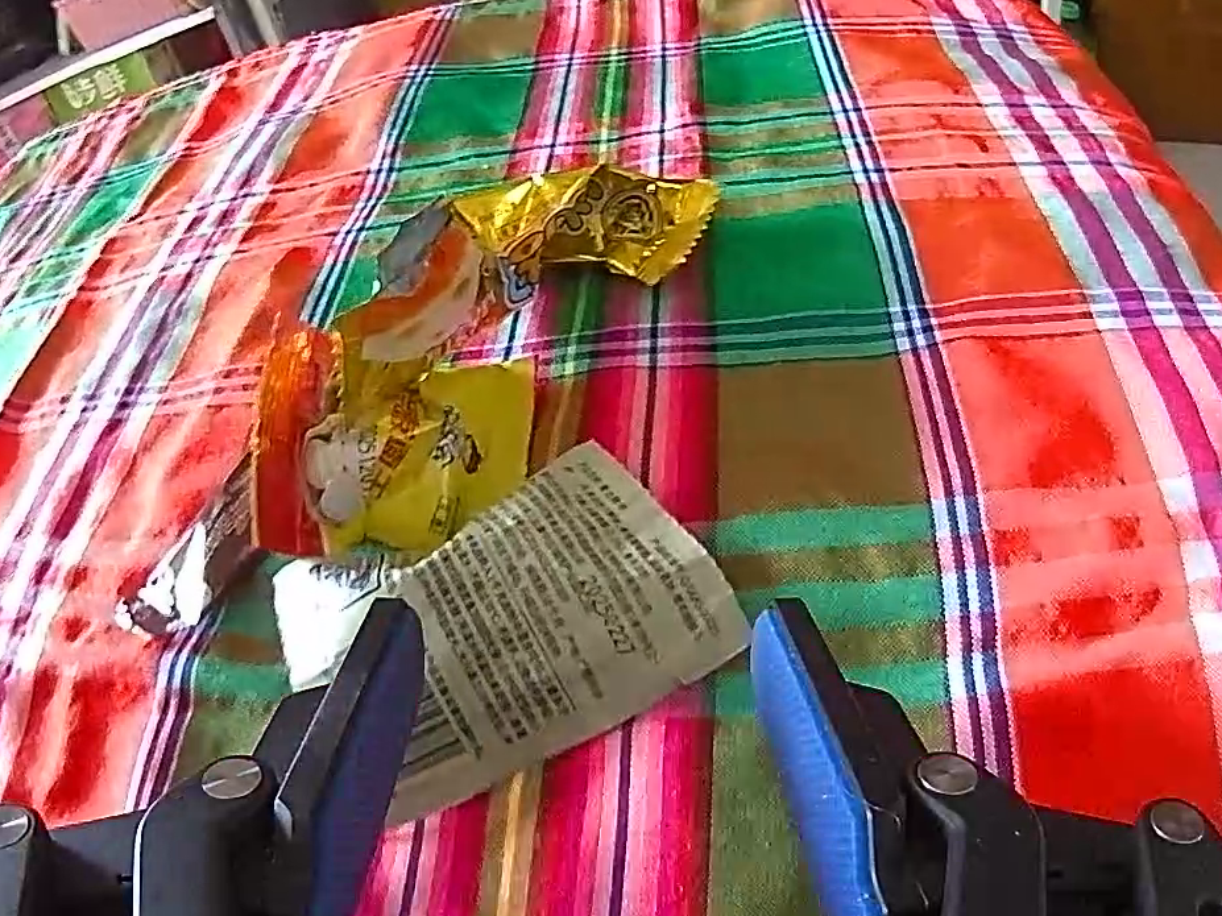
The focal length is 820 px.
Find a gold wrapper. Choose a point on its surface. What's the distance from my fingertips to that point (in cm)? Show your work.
Where the fingertips would meet: at (586, 645), depth ≈ 12.9 cm
Gold wrapper: at (597, 214), depth ≈ 20.4 cm
Forward = object depth − fingertip depth = 20.4 − 12.9 = 7.5 cm
Right of the fingertips ≈ 0.3 cm
Down from the fingertips ≈ -8.9 cm
Distance = √(forward² + right² + down²) = √(7.5² + 0.3² + (-8.9)²) = 11.6 cm
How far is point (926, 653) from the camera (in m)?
0.129
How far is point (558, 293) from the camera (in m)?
0.209
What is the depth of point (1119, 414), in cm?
14.7
